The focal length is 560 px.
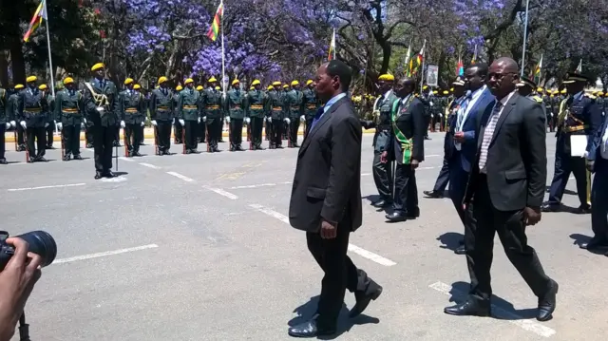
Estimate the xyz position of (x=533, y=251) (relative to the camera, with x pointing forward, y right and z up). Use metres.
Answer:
(4.18, 1.71, -0.60)

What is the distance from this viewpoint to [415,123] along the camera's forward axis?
720cm

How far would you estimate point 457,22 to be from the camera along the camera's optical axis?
2889 centimetres

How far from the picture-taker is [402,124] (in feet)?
23.9

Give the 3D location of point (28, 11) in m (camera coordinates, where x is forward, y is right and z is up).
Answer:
(22.45, -11.03, 6.36)

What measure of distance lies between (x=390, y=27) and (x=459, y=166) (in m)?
22.5

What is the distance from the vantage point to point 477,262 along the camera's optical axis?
4.34 metres

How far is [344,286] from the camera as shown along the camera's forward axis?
3.93 m

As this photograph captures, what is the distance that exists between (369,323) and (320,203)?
1.13 meters

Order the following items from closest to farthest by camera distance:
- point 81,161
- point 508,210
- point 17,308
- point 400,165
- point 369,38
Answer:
point 17,308 < point 508,210 < point 400,165 < point 81,161 < point 369,38

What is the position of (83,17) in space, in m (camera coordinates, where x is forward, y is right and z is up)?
(24.23, -9.56, 6.62)

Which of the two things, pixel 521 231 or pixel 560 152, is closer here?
pixel 521 231

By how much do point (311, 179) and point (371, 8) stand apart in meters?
23.9

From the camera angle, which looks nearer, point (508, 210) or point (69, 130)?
point (508, 210)

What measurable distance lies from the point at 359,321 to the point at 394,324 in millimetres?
264

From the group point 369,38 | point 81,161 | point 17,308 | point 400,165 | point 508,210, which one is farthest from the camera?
point 369,38

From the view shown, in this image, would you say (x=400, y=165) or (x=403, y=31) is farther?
(x=403, y=31)

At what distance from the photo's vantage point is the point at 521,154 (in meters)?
4.06

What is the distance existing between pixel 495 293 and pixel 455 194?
123 cm

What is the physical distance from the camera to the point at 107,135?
10477mm

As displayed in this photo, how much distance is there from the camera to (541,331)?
411 cm

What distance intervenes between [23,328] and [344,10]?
25651mm

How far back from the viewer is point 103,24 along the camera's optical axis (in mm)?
26562
